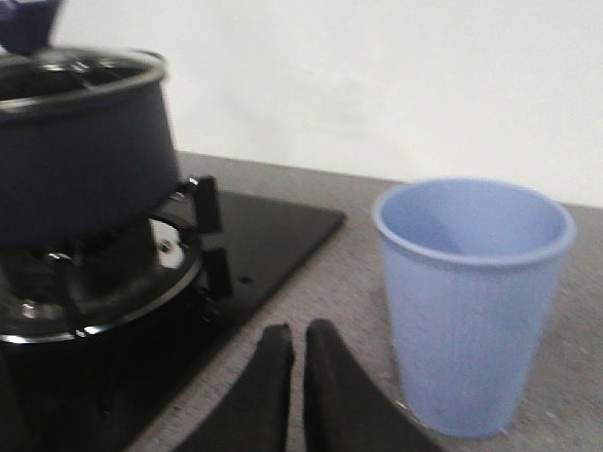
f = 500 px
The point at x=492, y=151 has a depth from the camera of 0.473 metres.
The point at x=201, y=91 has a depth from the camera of 0.599 metres.
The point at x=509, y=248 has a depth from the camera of 0.235 metres.
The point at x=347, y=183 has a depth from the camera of 0.535 metres.
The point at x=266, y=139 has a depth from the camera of 0.589 metres.
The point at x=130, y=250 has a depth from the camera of 0.361 metres.
